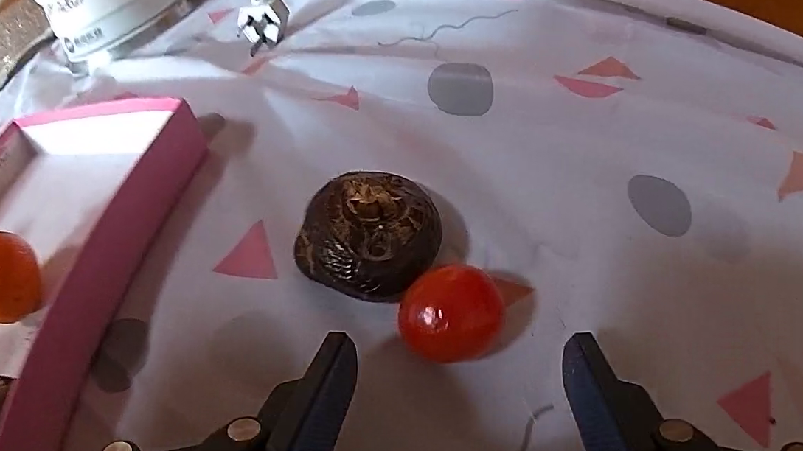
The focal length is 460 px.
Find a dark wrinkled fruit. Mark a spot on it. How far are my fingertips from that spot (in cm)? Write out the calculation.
Where the fingertips would meet: at (460, 345), depth: about 12.9 cm
Dark wrinkled fruit: at (369, 244), depth: about 13.5 cm
Ahead = object depth - fingertip depth = 13.5 - 12.9 = 0.6 cm
Right of the fingertips: about -2.7 cm
Down from the fingertips: about -2.9 cm
Distance = sqrt(ahead^2 + right^2 + down^2) = sqrt(0.6^2 + (-2.7)^2 + (-2.9)^2) = 4.0 cm
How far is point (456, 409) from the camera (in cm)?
12.1
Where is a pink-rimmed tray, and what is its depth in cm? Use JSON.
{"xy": [99, 252], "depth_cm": 12.3}
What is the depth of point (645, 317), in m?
0.139
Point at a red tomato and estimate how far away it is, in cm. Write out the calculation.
Pixel: (452, 312)
Edge pixels: (400, 304), (503, 323)
Apparent span = sqrt((503 - 400)^2 + (323 - 304)^2) = 105 px
Real span: about 3.0 cm
Distance = focal length * real span / apparent span = 460 * 3.0 / 105 = 13.1 cm
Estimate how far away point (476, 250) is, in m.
0.156
